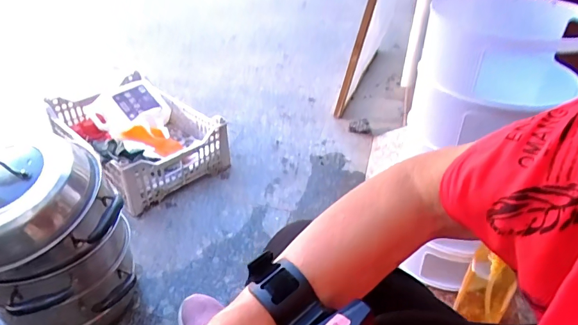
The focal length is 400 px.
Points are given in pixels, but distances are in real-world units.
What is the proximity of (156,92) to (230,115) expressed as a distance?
30.4cm

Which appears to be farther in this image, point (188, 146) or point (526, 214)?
point (188, 146)

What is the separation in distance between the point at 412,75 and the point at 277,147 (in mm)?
676

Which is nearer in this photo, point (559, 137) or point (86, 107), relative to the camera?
point (559, 137)

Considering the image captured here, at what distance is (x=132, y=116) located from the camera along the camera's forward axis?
1.247 meters

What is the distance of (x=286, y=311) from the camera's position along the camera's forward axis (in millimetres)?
282

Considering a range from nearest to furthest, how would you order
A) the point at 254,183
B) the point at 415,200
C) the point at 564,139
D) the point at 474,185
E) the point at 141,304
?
the point at 564,139 → the point at 474,185 → the point at 415,200 → the point at 141,304 → the point at 254,183

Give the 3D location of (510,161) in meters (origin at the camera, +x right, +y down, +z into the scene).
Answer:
(0.149, -0.001, 0.271)

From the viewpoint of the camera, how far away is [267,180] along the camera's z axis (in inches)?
49.05

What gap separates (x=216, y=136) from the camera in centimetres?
120.1

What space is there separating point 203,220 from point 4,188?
1.682 ft

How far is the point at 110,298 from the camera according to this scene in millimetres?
714

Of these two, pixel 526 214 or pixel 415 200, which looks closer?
pixel 526 214

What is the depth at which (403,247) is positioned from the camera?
326 millimetres

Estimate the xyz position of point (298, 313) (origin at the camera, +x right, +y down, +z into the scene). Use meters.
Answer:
(0.007, 0.107, 0.286)

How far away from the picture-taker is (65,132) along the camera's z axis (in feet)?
3.956

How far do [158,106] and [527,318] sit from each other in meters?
1.129

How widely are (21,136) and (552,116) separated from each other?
1375 mm

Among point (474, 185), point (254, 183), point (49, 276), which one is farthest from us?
point (254, 183)

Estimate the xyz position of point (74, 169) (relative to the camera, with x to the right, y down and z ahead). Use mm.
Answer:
(-367, 13, 692)

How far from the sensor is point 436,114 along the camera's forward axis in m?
0.913

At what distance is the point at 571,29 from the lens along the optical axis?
0.696m

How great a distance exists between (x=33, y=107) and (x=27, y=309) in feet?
2.700
